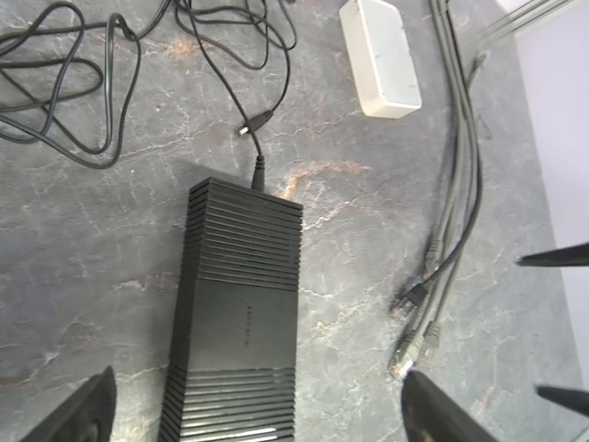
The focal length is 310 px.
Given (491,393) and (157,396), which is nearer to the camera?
(157,396)

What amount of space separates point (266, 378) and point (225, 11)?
22.9cm

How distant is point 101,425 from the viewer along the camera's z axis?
0.246ft

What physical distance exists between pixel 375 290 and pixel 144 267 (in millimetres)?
192

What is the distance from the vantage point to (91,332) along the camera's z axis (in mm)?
135

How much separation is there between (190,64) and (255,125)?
0.056 meters

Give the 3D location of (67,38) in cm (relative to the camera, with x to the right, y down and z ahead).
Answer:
(-12.0, -9.0, 14.6)

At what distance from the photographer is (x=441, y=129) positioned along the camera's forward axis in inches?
15.94

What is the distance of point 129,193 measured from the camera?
6.12 inches

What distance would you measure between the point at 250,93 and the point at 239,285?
0.434 feet

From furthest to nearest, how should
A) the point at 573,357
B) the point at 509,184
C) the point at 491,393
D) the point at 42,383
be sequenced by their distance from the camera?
the point at 573,357 → the point at 509,184 → the point at 491,393 → the point at 42,383

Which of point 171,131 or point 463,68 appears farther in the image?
point 463,68

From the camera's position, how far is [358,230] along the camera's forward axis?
0.893ft

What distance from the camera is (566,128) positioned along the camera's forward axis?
0.658m

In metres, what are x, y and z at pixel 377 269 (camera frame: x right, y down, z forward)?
(0.068, 0.038, 0.281)

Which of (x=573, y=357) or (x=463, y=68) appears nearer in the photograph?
(x=463, y=68)

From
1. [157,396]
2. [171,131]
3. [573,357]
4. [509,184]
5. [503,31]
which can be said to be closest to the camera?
[157,396]

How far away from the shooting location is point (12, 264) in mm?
119

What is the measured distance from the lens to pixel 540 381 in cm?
46.3

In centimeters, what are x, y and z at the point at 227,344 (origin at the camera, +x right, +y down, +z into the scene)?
(-3.4, 5.8, 15.2)

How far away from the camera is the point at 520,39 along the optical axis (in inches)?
29.49

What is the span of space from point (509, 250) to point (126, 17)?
0.516 metres

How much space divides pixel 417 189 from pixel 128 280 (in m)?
0.296
